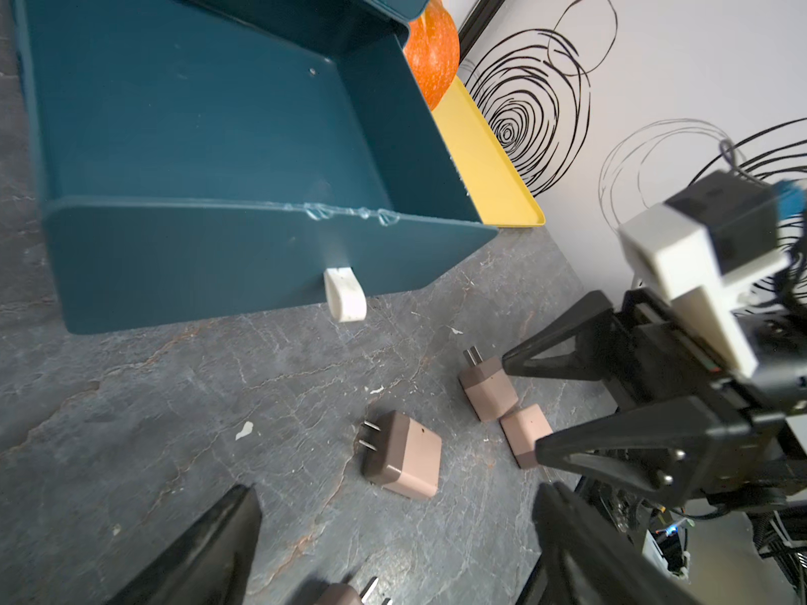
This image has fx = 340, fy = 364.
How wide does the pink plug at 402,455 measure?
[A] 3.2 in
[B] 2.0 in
[B]
